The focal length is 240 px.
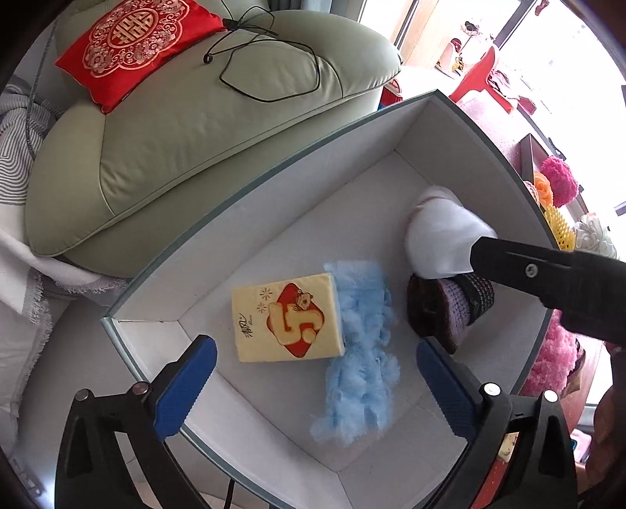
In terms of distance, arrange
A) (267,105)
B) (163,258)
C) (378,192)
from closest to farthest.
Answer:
(163,258) < (378,192) < (267,105)

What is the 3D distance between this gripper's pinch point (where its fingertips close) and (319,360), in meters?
0.064

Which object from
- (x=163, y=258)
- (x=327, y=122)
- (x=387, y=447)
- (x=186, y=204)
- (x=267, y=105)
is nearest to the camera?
(x=163, y=258)

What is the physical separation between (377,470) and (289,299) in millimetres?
157

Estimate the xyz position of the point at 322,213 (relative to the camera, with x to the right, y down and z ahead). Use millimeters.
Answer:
(7, -47, 208)

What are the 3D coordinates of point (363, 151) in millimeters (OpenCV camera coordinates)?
(37, -89, 168)

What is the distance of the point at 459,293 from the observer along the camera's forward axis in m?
0.165

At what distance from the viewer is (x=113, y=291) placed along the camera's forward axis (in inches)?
19.61

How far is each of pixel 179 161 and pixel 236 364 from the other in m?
0.361

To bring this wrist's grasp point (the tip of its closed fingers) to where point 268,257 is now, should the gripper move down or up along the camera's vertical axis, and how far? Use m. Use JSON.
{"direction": "up", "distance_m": 0.043}

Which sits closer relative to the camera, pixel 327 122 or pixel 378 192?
pixel 378 192

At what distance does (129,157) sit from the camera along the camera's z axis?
0.981 feet

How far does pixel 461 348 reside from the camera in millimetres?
195

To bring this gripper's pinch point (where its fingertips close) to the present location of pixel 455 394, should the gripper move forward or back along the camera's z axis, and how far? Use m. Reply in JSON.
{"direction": "back", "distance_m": 0.063}

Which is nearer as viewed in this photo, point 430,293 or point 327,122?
point 430,293

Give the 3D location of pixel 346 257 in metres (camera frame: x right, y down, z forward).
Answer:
(0.027, -0.009, 0.202)

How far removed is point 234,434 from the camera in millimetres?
109

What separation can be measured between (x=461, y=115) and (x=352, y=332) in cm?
20.1

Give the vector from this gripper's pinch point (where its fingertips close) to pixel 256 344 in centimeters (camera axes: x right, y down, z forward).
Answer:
(-3.9, 1.6, 2.2)

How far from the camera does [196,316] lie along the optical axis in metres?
0.173

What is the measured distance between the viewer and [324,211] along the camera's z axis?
20.8cm

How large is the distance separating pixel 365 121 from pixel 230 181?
395 mm

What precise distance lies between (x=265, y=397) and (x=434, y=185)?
263 mm

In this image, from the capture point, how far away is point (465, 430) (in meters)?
0.056

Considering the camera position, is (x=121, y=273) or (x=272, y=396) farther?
(x=121, y=273)

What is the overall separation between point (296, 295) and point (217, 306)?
7.3 cm

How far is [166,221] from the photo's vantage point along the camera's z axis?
1.383 feet
